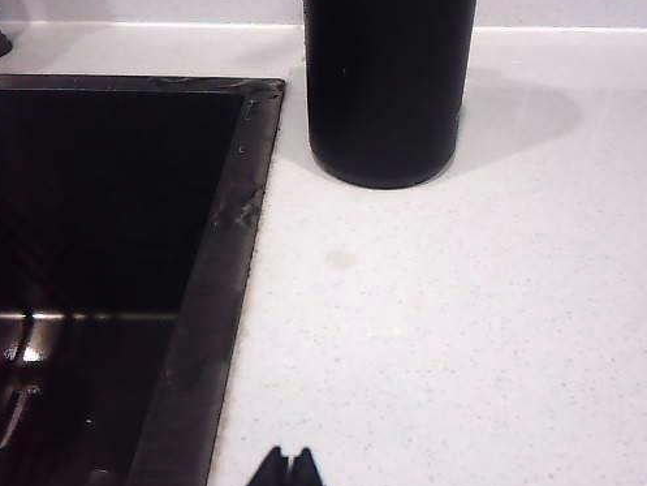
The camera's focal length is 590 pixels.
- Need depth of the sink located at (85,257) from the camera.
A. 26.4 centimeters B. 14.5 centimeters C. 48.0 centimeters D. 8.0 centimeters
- C. 48.0 centimeters
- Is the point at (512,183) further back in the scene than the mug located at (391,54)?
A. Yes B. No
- A. Yes
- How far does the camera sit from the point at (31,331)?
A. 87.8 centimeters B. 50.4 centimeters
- B. 50.4 centimeters
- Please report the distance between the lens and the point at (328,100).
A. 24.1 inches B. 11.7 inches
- B. 11.7 inches
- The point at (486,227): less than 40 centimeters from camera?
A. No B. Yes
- B. Yes
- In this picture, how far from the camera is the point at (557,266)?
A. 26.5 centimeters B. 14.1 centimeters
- A. 26.5 centimeters
